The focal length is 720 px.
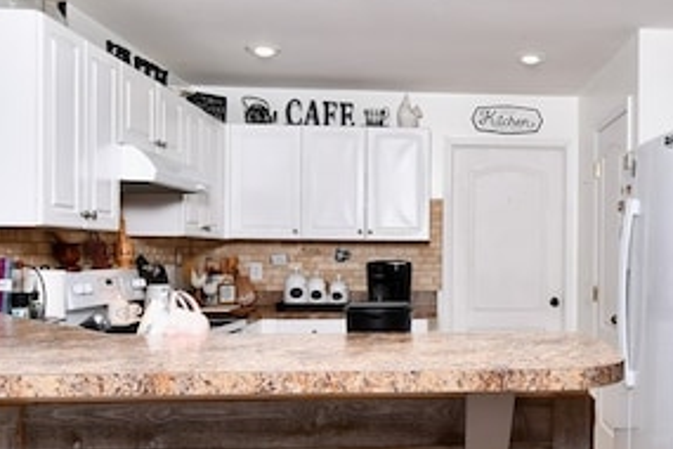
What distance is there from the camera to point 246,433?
1.23 metres

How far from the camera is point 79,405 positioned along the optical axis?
1270mm

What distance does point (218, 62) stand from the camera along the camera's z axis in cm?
450

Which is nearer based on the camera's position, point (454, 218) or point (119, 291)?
point (119, 291)

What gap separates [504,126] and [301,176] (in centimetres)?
140

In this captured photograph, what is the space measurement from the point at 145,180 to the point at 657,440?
93.7 inches

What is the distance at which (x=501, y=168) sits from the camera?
190 inches

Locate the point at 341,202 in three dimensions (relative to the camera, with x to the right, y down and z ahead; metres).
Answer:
(0.06, -0.14, 4.67)

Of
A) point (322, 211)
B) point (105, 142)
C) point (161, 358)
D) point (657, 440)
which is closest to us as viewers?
point (161, 358)

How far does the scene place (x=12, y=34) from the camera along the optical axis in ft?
9.01

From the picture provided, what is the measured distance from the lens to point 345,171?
15.3ft

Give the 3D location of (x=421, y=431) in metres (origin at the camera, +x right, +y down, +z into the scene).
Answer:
(0.15, 0.35, 1.20)

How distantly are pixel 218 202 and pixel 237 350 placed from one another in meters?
3.59

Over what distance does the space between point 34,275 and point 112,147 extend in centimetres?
64

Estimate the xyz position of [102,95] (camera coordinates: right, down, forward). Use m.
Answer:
(-0.91, -0.51, 3.22)

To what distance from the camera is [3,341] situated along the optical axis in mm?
1421

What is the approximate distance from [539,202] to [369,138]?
1245 mm

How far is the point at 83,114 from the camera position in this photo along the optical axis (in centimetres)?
306

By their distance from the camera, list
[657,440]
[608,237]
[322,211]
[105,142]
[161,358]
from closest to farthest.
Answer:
[161,358], [657,440], [105,142], [608,237], [322,211]

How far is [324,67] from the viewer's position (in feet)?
14.5

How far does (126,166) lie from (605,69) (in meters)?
2.59

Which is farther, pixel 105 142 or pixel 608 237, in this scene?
pixel 608 237

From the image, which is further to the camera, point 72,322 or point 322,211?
point 322,211
